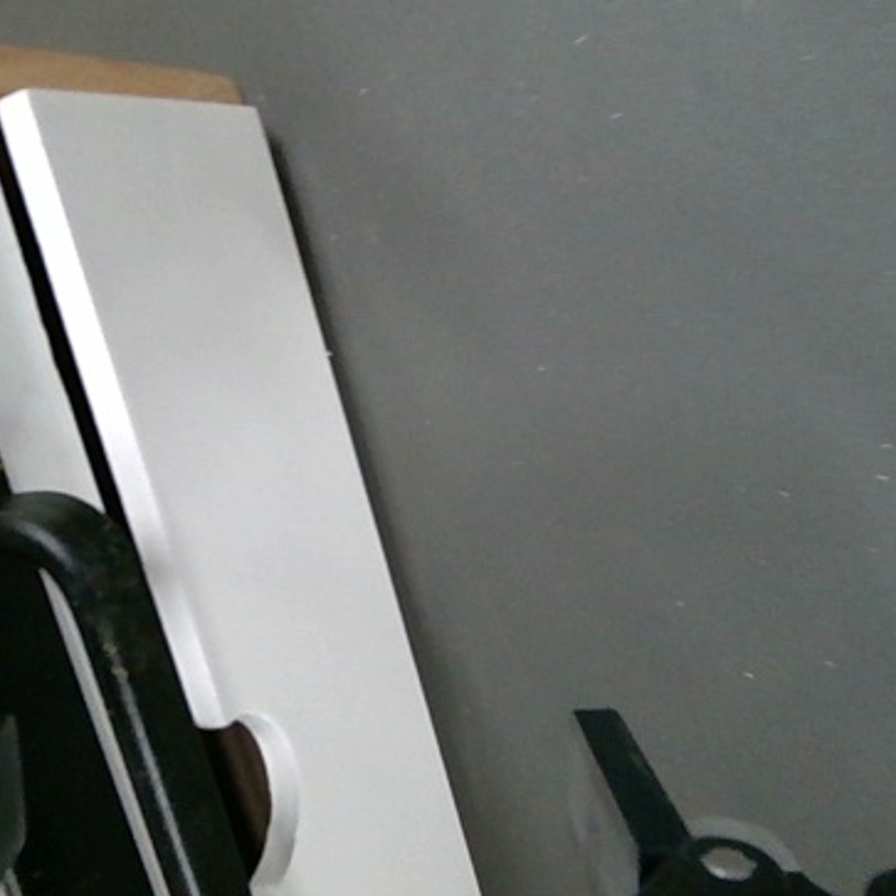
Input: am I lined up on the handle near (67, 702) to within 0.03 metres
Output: No.
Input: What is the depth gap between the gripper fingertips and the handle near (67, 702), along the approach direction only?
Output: 0.7 centimetres.
